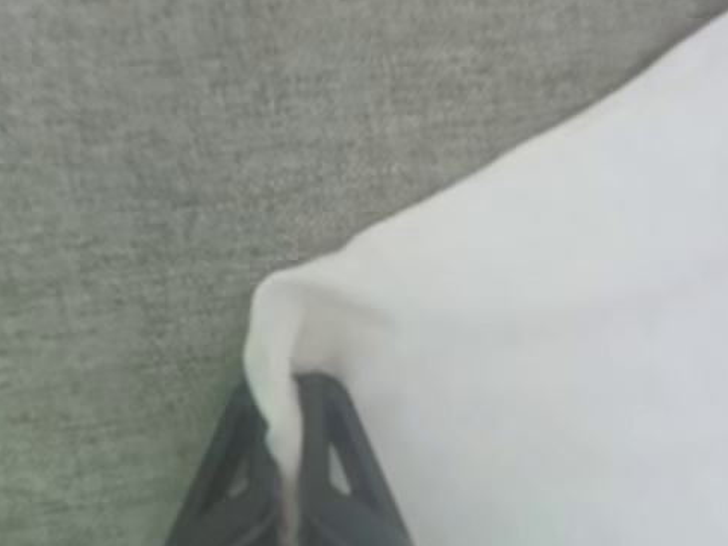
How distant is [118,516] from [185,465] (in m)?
0.011

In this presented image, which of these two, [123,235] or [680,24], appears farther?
[680,24]

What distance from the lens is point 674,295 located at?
0.356 ft

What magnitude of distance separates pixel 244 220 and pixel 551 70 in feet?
0.157

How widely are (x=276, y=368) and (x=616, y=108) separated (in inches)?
2.35

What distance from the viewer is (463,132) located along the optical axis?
10.4 centimetres

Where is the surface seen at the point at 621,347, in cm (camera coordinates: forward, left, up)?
(10.7, -3.6, -1.1)

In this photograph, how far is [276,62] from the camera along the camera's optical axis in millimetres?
98

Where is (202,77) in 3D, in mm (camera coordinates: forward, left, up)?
(95, 21, 25)

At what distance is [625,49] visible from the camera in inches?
4.33

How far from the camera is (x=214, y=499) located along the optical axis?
3.04 inches

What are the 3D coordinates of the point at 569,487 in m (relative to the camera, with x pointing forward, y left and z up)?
(0.105, -0.029, -0.031)

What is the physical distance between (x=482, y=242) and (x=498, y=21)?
0.100 feet

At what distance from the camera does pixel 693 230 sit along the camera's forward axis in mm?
109

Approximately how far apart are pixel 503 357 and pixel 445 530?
0.99 inches

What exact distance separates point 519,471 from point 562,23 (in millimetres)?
63

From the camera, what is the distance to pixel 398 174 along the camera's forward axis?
101mm

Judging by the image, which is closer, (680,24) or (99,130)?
(99,130)

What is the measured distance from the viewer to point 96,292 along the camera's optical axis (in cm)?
9.1

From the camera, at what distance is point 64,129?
0.299 ft
